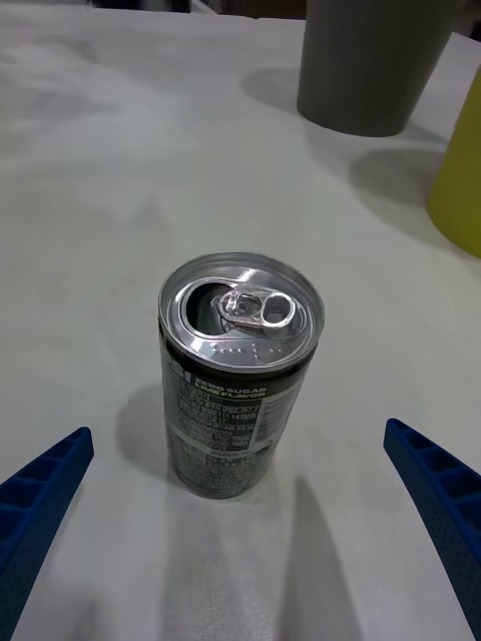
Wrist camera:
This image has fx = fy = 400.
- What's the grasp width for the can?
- 0.048 m
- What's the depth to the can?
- 0.113 m
